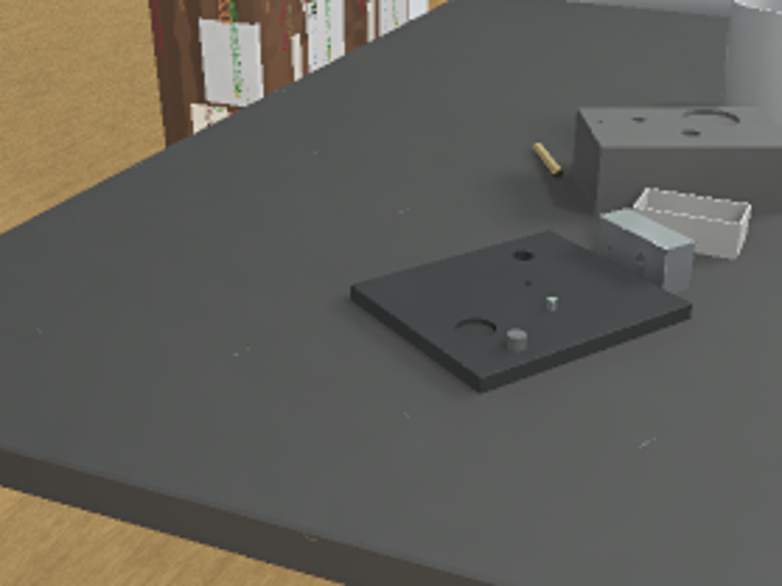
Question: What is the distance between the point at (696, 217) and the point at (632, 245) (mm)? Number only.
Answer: 74

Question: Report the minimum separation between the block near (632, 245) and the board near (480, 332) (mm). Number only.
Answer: 6

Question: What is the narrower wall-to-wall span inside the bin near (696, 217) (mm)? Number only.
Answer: 40

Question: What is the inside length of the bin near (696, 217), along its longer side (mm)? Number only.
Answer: 76

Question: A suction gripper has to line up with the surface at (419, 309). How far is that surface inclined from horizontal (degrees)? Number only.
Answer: 1

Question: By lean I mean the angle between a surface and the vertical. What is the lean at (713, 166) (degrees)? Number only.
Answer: 0

